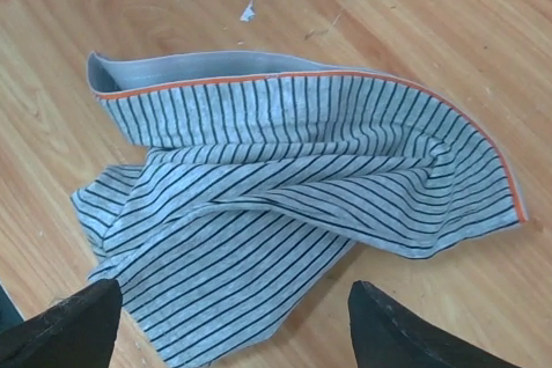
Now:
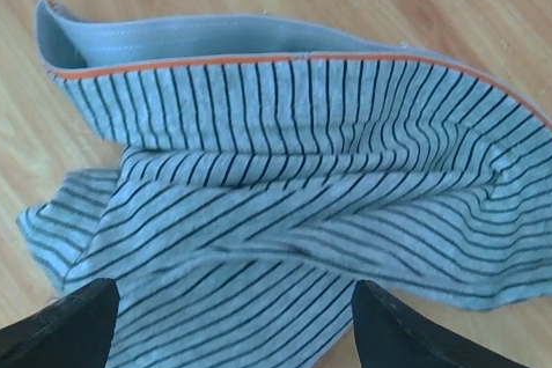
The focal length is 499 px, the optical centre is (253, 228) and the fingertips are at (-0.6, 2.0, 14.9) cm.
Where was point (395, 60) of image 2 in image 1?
[343, 75]
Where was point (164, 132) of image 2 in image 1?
[177, 134]
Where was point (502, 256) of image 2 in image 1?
[441, 219]
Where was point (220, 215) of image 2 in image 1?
[214, 182]
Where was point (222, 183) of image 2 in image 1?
[217, 162]
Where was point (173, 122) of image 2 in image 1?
[182, 126]
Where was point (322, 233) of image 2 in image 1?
[288, 191]
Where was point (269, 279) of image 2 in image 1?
[253, 228]
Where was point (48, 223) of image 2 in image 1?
[92, 197]
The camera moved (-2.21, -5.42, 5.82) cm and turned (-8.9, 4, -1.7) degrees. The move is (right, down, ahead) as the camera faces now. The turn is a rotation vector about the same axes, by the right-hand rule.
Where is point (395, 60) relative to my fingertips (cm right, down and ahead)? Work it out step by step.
Same point in image 1: (343, 75)
Lens distortion: small
With the camera's turn undone = (343, 75) rotated by (8.9, -4, 1.7) degrees = (318, -10)
Shift in x = 318 - 395 = -77 px
Pixels from centre = 318 - 253 = 65 px
Depth = (focal length * move right - pixels from centre * move ahead) / shift = (499 * (-2.21) - 65 * 5.82) / (-77) = (-1102.79 - 378.3) / (-77) = -1481.09 / (-77) = 19.2 cm
Right of the camera = (x - centre x) * depth / focal length = (395 - 253) * 19.2 / 499 = 5.5 cm
Down from the camera = (y - centre y) * depth / focal length = (60 - 228) * 19.2 / 499 = -6.5 cm
Offset = (right, down, depth) - fingertips = (5.5, -6.5, 19.2) - (-0.6, 2.0, 14.9) = (6.1, -8.5, 4.3) cm
If I closed now, would that point be between the fingertips? no
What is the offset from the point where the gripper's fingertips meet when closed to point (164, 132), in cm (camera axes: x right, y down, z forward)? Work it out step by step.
Same point in image 1: (177, 134)
Lens distortion: small
With the camera's turn undone = (177, 134) rotated by (8.9, -4, 1.7) degrees = (141, 46)
Shift in y = 46 - 132 = -86 px
Pixels from centre = 46 - 228 = -182 px
Depth = (focal length * move down - pixels from centre * move ahead) / shift = (499 * (-5.42) - (-182) * 5.82) / (-86) = (-2704.58 - (-1059.24)) / (-86) = -1645.34 / (-86) = 19.1 cm
Right of the camera = (x - centre x) * depth / focal length = (164 - 253) * 19.1 / 499 = -3.4 cm
Down from the camera = (y - centre y) * depth / focal length = (132 - 228) * 19.1 / 499 = -3.7 cm
Offset = (right, down, depth) - fingertips = (-3.4, -3.7, 19.1) - (-0.6, 2.0, 14.9) = (-2.8, -5.7, 4.2) cm
If I closed now, would that point be between the fingertips? no
